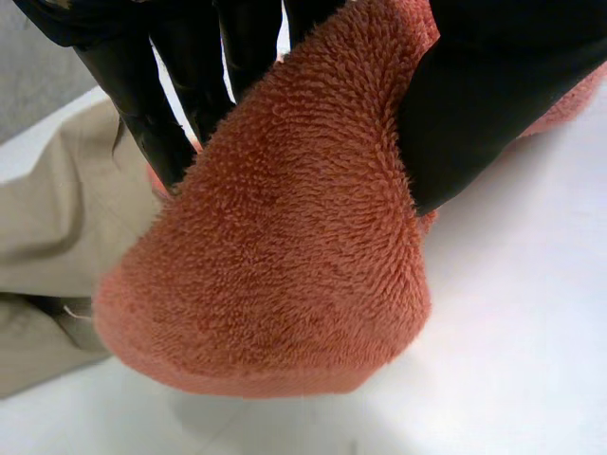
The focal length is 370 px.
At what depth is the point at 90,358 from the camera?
230mm

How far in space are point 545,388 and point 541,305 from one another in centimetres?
4.0

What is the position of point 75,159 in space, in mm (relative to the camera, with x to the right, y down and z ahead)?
(-198, -61, 319)

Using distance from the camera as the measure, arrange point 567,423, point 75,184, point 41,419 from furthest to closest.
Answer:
1. point 75,184
2. point 41,419
3. point 567,423

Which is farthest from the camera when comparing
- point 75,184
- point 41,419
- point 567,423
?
point 75,184

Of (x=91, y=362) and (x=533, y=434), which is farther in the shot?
(x=91, y=362)

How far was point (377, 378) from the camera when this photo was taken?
18.7 cm

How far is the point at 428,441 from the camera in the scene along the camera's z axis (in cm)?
16.6

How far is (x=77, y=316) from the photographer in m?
0.245

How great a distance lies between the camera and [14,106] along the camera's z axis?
1.694 feet

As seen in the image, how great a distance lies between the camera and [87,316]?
0.244 metres

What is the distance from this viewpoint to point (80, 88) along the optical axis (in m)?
0.551

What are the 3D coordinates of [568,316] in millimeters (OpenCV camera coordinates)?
(129, 42, 180)

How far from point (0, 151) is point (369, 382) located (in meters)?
0.599

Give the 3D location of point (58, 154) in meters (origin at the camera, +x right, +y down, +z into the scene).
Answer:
(-0.209, -0.064, 0.313)

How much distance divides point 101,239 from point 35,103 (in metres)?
0.399

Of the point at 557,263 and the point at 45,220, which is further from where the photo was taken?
the point at 45,220

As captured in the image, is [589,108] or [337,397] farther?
[589,108]

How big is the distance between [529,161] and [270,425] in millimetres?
216

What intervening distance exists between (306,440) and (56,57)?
0.591 meters

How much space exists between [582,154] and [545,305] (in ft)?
0.338

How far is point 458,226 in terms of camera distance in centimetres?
22.1

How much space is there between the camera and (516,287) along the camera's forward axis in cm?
19.4
